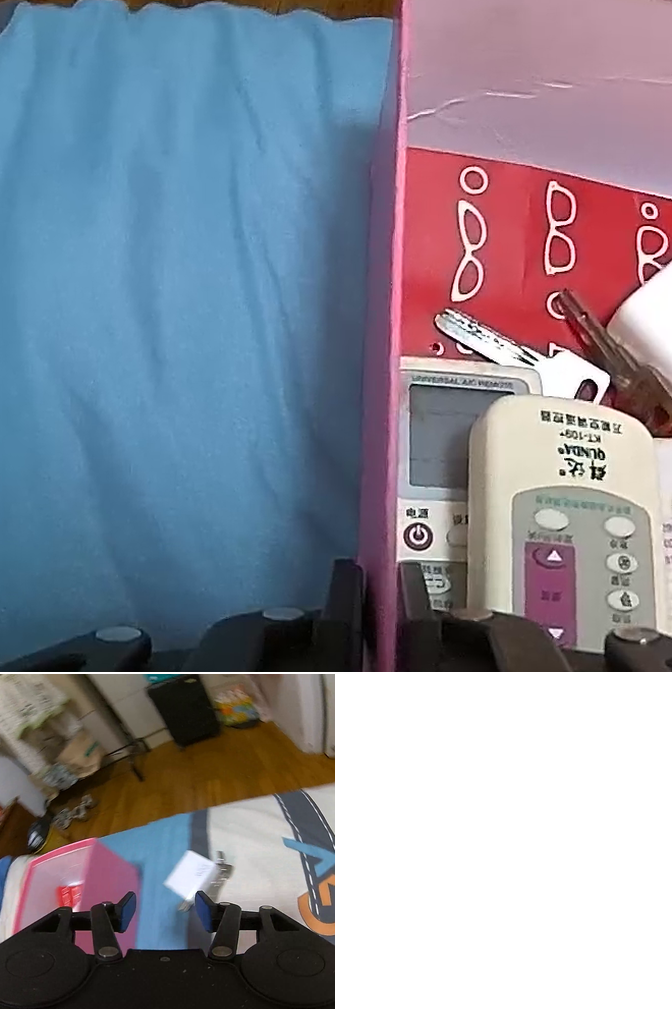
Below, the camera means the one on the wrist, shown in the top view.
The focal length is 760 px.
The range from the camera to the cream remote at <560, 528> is 17.4cm.
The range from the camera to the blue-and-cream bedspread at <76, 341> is 23.8cm.
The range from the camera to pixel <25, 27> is 32.4cm.
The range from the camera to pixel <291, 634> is 9.9cm.
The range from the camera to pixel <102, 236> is 25.9cm.
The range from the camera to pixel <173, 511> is 21.3cm.
